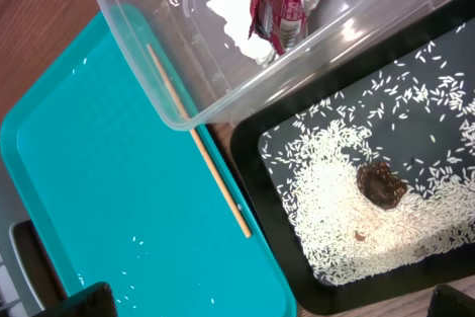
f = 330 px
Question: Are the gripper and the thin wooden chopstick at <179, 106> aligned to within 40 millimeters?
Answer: No

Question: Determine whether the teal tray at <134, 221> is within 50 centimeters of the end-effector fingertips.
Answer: Yes

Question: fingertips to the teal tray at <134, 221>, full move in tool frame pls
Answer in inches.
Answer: You'd move 6.6 inches to the left, 5.5 inches down and 10.6 inches forward.

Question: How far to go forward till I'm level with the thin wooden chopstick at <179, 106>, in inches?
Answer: About 7.7 inches along the axis.

